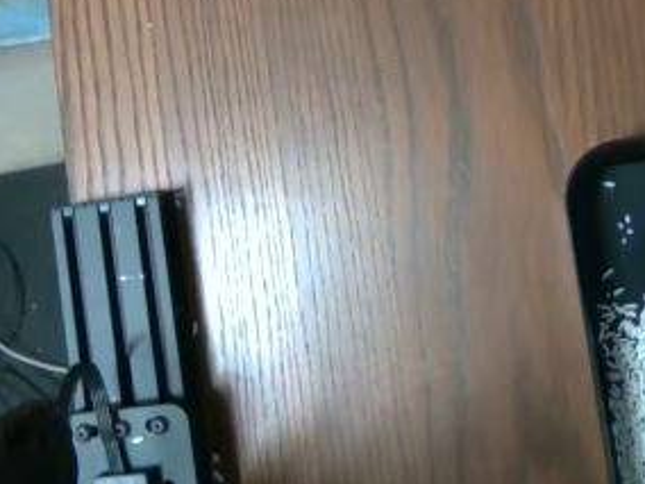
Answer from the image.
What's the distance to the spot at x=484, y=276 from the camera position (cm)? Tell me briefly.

Relative to the camera, the spot at x=484, y=276 sits at a depth of 36.4 centimeters.

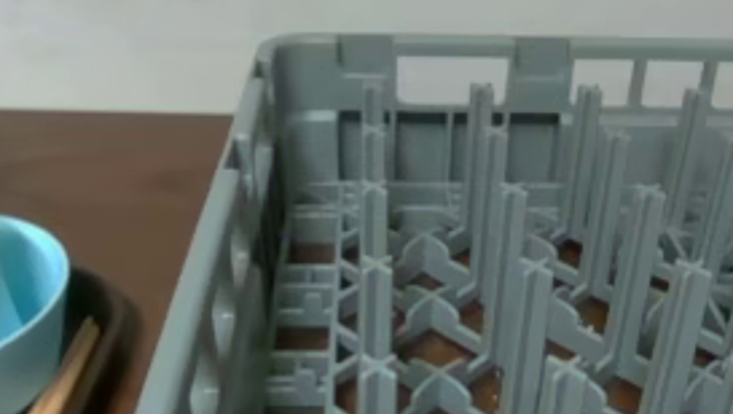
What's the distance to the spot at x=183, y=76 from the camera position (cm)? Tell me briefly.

Relative to the camera, the spot at x=183, y=76 sits at a depth of 59.8 centimeters.

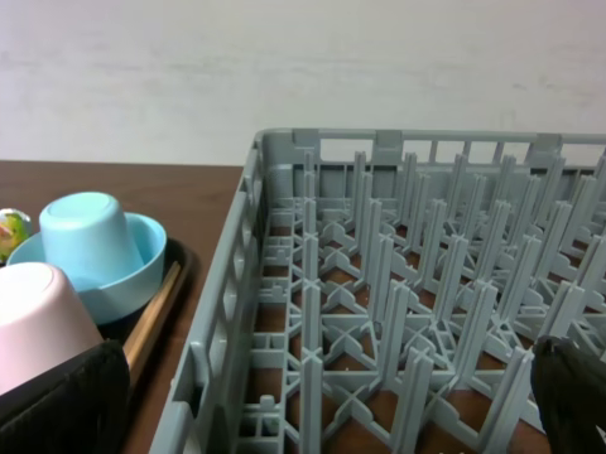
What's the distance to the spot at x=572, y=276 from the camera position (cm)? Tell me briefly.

Relative to the camera, the spot at x=572, y=276 sits at a depth of 37.0 centimeters.

